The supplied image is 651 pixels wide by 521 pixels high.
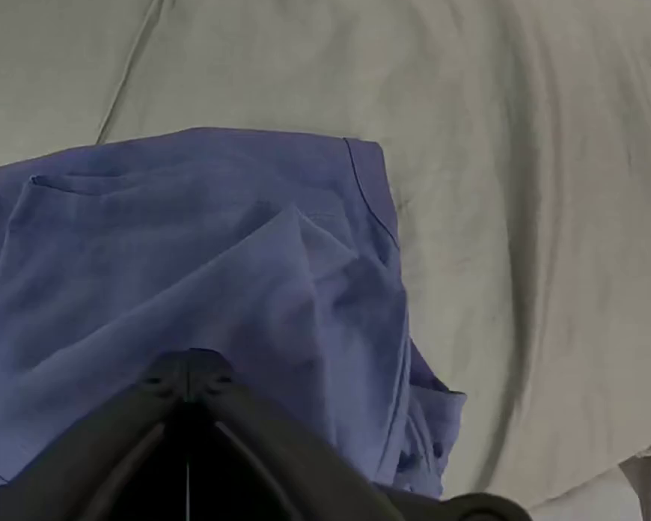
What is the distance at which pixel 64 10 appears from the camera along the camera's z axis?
0.261 m

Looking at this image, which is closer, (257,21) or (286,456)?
(286,456)

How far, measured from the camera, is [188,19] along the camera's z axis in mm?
252

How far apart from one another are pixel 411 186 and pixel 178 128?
13.0 cm

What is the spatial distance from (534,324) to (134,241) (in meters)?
0.186

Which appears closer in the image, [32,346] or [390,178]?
[32,346]

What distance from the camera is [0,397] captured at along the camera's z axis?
0.487 feet

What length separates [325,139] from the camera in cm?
20.3

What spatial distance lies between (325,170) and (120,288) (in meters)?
0.106

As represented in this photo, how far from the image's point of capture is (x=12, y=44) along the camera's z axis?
0.247m

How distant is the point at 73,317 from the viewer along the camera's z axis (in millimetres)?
163

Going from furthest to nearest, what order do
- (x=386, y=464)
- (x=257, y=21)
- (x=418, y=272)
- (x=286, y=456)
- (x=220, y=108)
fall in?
(x=257, y=21) > (x=220, y=108) > (x=418, y=272) > (x=386, y=464) > (x=286, y=456)

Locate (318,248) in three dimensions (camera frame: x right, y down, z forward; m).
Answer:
(-0.003, -0.005, 0.174)

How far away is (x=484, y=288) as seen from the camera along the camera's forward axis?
194mm

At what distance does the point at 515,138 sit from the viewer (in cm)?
22.3

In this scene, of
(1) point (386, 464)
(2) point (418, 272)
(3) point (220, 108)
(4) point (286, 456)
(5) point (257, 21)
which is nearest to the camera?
(4) point (286, 456)

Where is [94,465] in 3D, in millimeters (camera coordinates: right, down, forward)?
(-36, 37, 61)

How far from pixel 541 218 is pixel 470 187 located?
41 mm

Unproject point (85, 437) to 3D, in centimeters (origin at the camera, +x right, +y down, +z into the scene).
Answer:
(-4.1, 3.5, 6.7)

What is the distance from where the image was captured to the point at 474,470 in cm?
16.8

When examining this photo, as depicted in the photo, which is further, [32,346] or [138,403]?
[32,346]

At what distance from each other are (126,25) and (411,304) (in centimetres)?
26.7

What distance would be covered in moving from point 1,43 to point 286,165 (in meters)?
0.288
